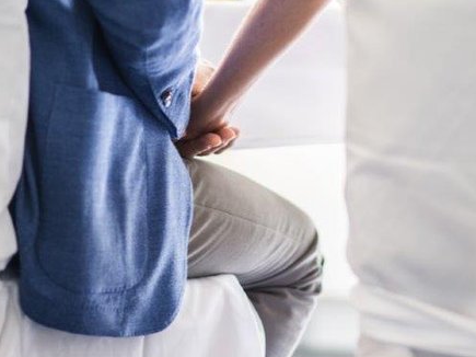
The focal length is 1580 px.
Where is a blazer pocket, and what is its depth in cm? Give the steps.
Location: (93, 193)
Edges: (91, 294), (95, 92)
Size in the image = √((95 - 91)² + (294 - 92)²) = 202 px
True size ≈ 24.0 cm
Depth = focal length · true size / size in the image = 1580 · 24.0 / 202 = 187.7 cm
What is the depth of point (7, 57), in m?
1.782
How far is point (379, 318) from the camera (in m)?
1.662
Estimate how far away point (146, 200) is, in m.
1.970
